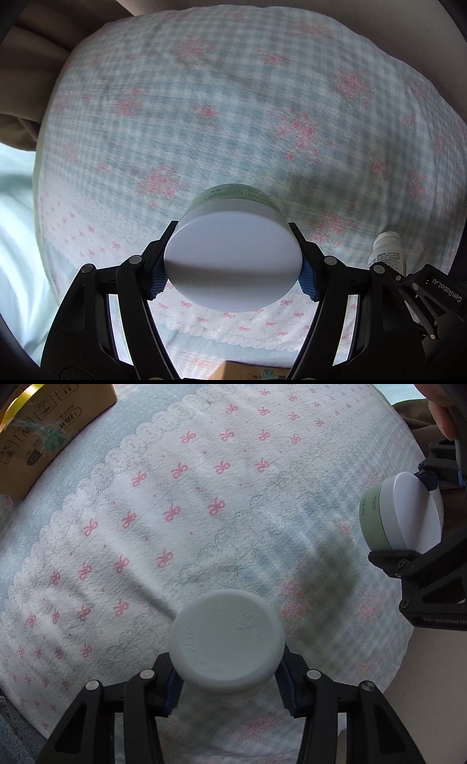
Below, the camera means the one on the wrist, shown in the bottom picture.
Question: Would you say pixel (x=231, y=619) or pixel (x=109, y=683) is farther from the camera?
Answer: pixel (x=109, y=683)

Question: Give the 3D distance separating the bow-print cloth near (x=166, y=499) and pixel (x=393, y=599). Give it in cm. Digits only.
Answer: 29.9

Question: dist pixel (x=216, y=571) to pixel (x=109, y=683) (cm)? Digits only.
Answer: 15.2

Question: I'm checking: the bow-print cloth near (x=166, y=499) further than 30 centimeters from the camera?
Answer: no

Question: How far off is pixel (x=393, y=599) from whoever took this picture (cm)? Digits only.
Answer: 19.7

Question: distance from camera to pixel (x=231, y=480) (cm)? Digits only.
Answer: 15.5

Question: quick q: pixel (x=216, y=571) under 23 centimeters from the cam?
Answer: yes

